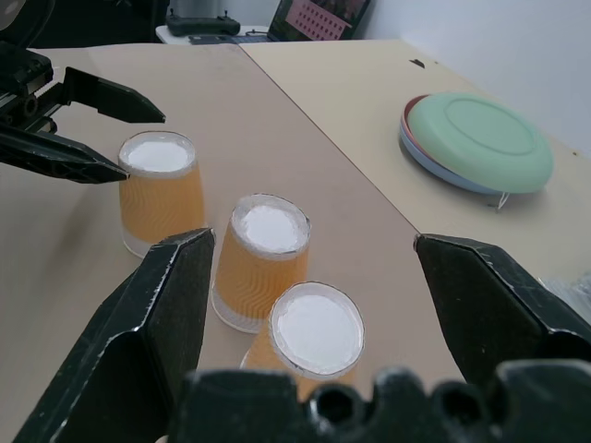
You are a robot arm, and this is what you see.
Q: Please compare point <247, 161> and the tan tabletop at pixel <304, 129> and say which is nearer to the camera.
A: Point <247, 161>
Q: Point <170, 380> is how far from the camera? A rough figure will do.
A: 6 centimeters
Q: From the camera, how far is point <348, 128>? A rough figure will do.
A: 52 centimeters
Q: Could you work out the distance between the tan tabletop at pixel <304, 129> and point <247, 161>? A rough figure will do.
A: 12 centimeters
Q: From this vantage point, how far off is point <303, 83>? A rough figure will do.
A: 60 centimeters
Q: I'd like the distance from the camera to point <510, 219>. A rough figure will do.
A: 44 centimeters
